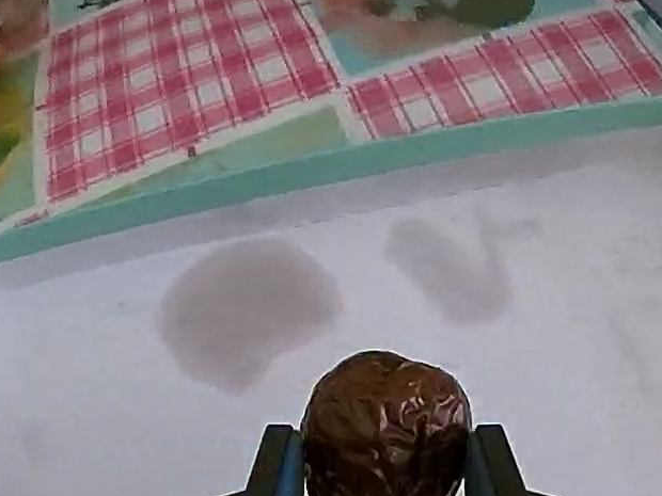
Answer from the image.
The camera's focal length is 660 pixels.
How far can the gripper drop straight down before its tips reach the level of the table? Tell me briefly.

The fingertips are 2.0 inches off the table.

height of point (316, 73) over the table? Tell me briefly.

Point (316, 73) is 0.0 inches above the table.

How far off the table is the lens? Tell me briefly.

The camera is 7.1 inches above the table.

